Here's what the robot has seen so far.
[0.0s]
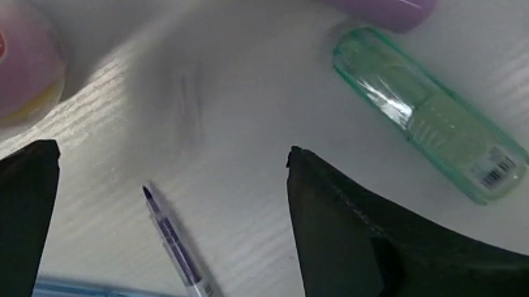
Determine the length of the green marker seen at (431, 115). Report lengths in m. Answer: Approx. 0.084 meters
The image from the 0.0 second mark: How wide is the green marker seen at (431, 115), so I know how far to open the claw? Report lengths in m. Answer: Approx. 0.023 meters
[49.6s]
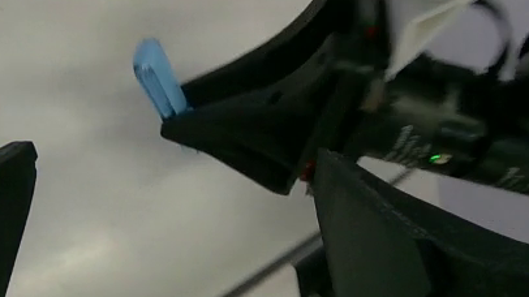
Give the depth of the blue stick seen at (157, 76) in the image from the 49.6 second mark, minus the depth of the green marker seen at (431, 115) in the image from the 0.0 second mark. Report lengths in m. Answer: 0.099 meters
